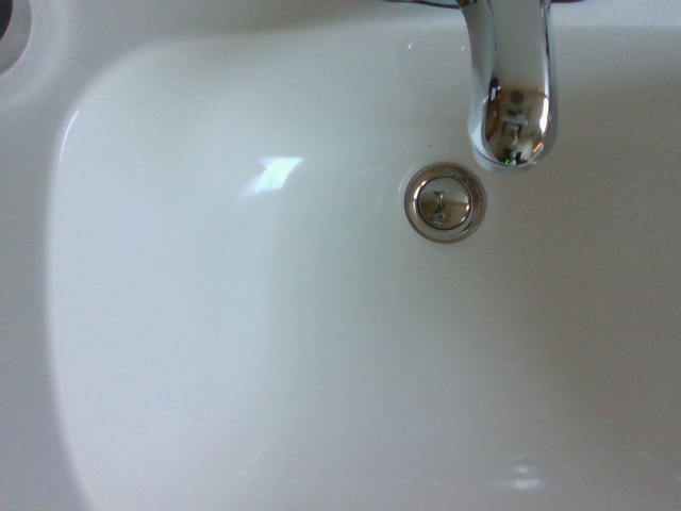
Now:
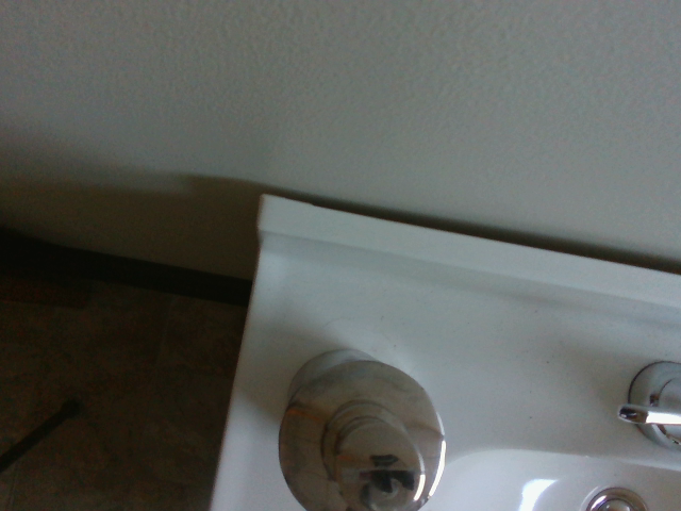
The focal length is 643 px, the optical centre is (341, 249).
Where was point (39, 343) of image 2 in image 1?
out of view
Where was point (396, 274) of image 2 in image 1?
out of view
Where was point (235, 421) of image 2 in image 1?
out of view
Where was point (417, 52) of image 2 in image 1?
out of view
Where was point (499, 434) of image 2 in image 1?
[162, 20]
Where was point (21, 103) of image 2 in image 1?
out of view
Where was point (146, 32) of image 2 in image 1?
out of view
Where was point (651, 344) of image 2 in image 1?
out of view
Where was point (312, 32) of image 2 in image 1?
out of view
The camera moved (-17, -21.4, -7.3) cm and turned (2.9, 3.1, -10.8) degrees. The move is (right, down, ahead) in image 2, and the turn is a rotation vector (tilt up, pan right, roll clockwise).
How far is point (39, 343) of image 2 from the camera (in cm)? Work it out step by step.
Match in image 1: out of view, so can't triangulate
Estimated depth ≈ 117.4 cm
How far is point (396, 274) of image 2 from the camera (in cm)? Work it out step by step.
Match in image 1: out of view, so can't triangulate
Estimated depth ≈ 36.9 cm
